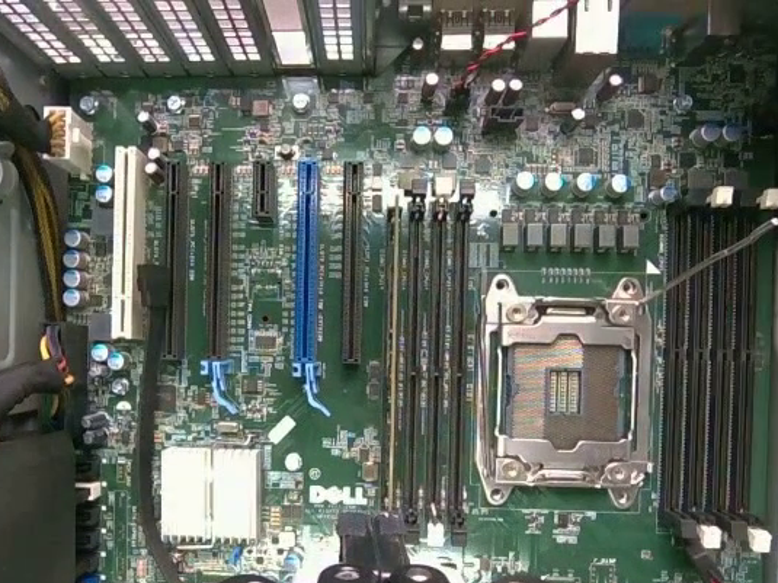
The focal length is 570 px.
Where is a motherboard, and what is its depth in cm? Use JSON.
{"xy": [419, 327], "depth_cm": 25.8}
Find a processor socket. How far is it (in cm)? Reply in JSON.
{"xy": [564, 362], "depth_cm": 25.6}
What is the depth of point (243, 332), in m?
0.267
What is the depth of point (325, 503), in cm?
26.4
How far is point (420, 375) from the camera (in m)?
0.259
